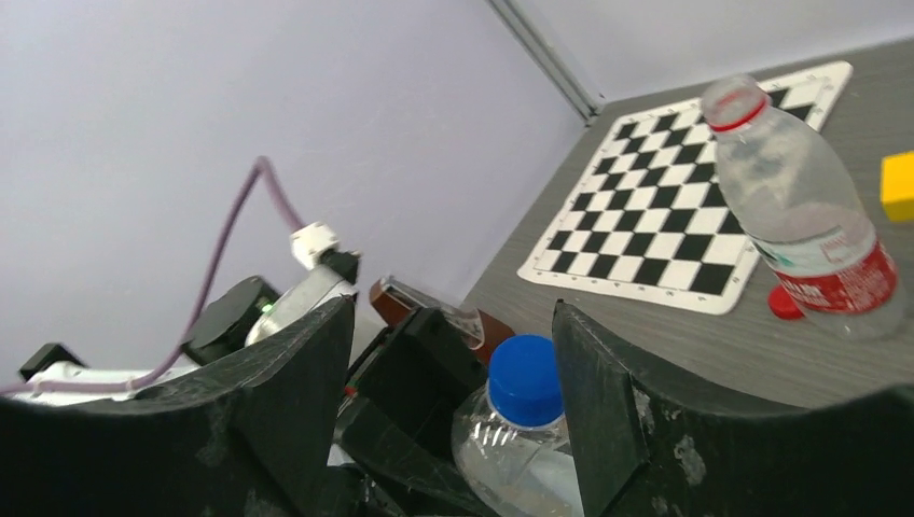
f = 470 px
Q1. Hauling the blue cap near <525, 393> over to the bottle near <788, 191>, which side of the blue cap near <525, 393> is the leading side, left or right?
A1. Right.

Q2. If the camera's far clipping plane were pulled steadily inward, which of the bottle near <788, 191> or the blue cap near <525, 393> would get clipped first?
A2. The bottle.

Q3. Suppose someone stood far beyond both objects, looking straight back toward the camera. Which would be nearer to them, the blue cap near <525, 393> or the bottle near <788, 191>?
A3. The bottle.

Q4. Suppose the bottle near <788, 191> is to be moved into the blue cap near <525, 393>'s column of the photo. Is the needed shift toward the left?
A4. Yes.

